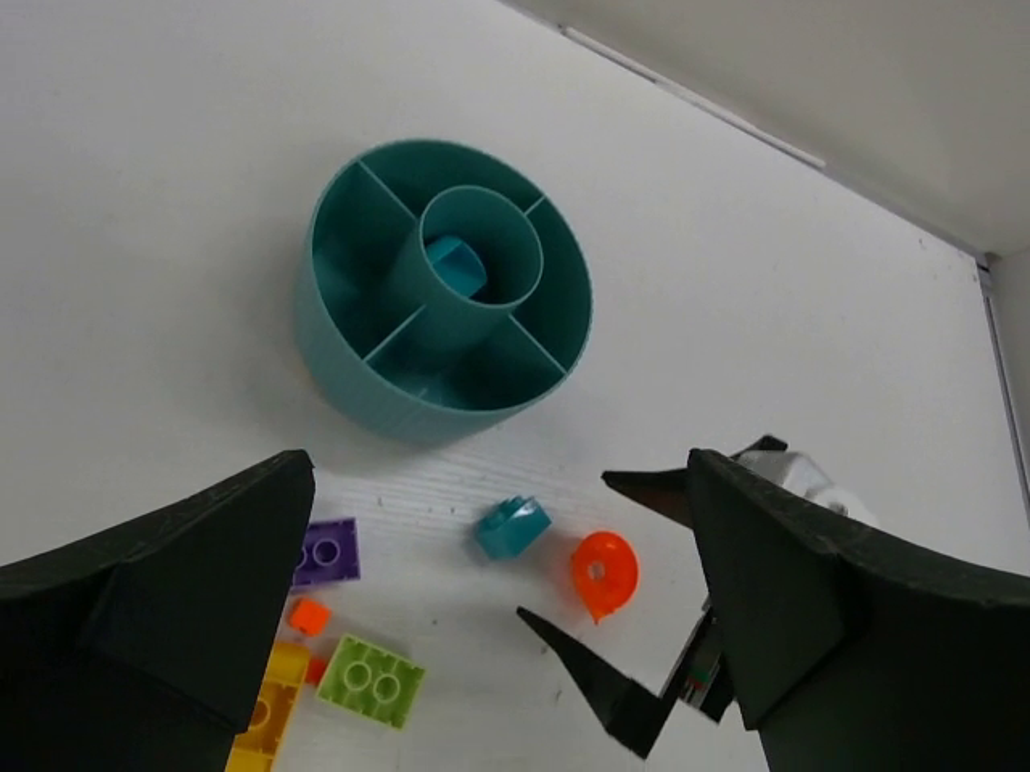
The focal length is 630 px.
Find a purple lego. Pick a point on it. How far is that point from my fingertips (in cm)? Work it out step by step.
Where the fingertips would meet: at (494, 463), depth ≈ 14.9 cm
Purple lego: at (330, 539), depth ≈ 31.4 cm
Forward = object depth - fingertip depth = 31.4 - 14.9 = 16.5 cm
Right of the fingertips ≈ -8.9 cm
Down from the fingertips ≈ 5.6 cm
Distance = √(forward² + right² + down²) = √(16.5² + (-8.9)² + 5.6²) = 19.6 cm
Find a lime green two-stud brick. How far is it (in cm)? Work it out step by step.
Position in the image: (370, 682)
Edge pixels: (328, 664), (414, 700)
Size in the image = √((414 - 328)² + (700 - 664)²) = 93 px
Actual size ≈ 4.7 cm
Depth = focal length · actual size / size in the image = 630 · 4.7 / 93 = 31.8 cm
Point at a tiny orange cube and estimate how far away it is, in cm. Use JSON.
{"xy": [309, 618], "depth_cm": 30.7}
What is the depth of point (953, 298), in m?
0.719
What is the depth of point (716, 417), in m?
0.490
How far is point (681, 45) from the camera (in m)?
0.581
